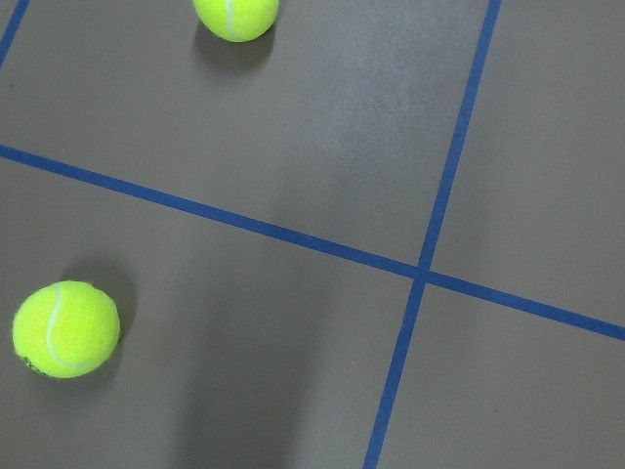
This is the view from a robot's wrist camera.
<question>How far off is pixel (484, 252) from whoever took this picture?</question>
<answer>about 36.3 cm</answer>
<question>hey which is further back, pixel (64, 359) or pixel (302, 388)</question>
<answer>pixel (302, 388)</answer>
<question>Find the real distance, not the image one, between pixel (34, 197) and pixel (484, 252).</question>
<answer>about 37.5 cm</answer>
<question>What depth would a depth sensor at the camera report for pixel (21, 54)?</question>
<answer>about 39.5 cm</answer>
